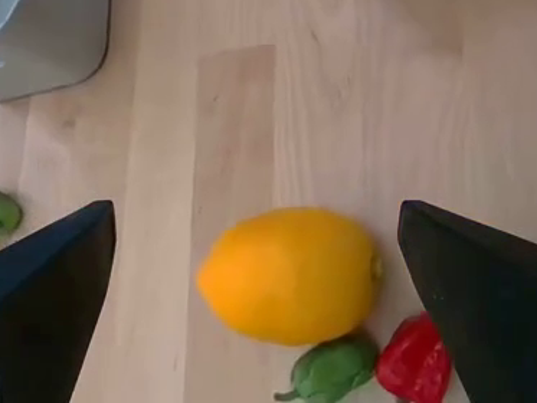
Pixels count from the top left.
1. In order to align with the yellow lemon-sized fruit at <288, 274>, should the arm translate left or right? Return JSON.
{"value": "right"}
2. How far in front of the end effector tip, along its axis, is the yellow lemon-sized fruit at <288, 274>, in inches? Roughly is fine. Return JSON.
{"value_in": 2}
